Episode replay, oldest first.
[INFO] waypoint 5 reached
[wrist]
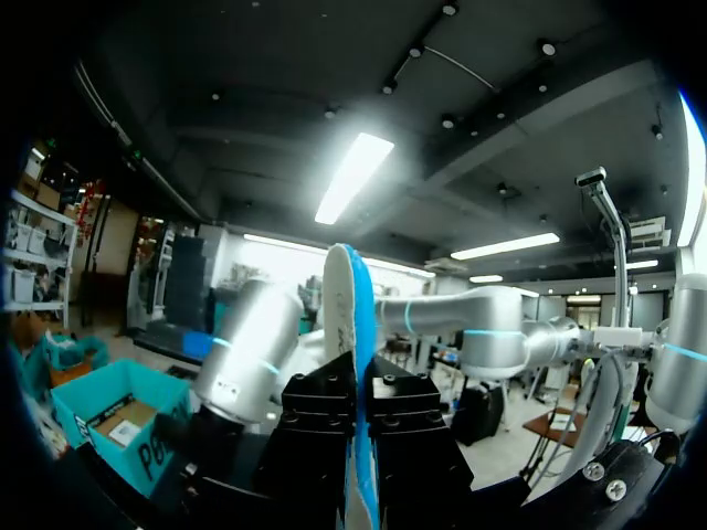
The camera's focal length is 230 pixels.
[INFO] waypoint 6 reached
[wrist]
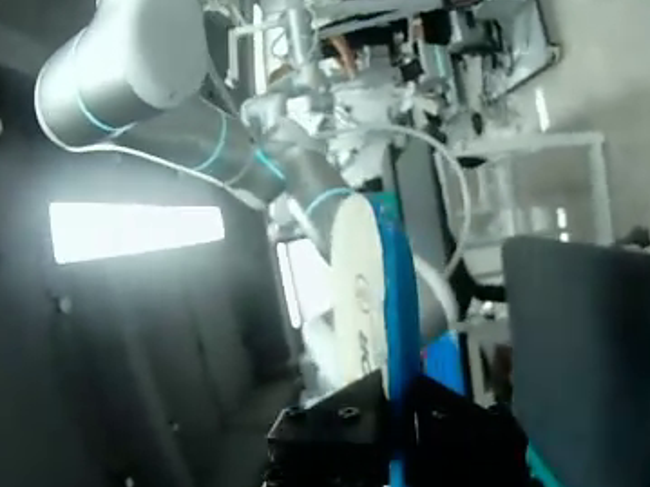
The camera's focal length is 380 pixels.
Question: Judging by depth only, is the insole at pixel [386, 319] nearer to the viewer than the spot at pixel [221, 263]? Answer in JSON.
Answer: {"answer": true}

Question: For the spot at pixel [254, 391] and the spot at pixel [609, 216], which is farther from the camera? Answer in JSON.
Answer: {"answer": "spot at pixel [254, 391]"}

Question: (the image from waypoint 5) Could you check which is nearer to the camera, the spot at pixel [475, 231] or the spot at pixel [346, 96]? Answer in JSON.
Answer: {"answer": "spot at pixel [346, 96]"}

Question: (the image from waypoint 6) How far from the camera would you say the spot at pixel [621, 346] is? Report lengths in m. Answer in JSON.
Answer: {"answer_m": 0.30}

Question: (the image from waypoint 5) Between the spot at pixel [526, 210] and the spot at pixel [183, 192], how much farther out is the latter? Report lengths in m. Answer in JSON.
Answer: {"answer_m": 0.49}

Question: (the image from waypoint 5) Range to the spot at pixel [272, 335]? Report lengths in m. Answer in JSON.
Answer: {"answer_m": 0.25}

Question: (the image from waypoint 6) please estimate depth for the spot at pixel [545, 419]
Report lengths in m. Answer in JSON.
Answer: {"answer_m": 0.52}

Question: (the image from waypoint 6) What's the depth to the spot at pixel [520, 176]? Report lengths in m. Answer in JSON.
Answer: {"answer_m": 2.01}

